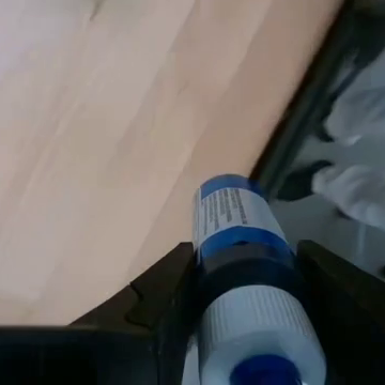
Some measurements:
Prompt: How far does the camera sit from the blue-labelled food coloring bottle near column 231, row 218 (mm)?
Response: 99 mm.

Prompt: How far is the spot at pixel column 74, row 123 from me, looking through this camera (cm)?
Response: 21.1 cm.

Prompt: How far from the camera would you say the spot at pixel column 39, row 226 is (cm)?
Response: 21.9 cm.

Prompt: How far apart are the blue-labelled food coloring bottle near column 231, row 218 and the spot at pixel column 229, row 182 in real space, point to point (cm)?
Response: 3.3 cm.

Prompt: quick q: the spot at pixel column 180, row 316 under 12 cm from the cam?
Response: Yes.

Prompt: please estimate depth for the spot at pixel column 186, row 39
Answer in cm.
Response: 21.8 cm.

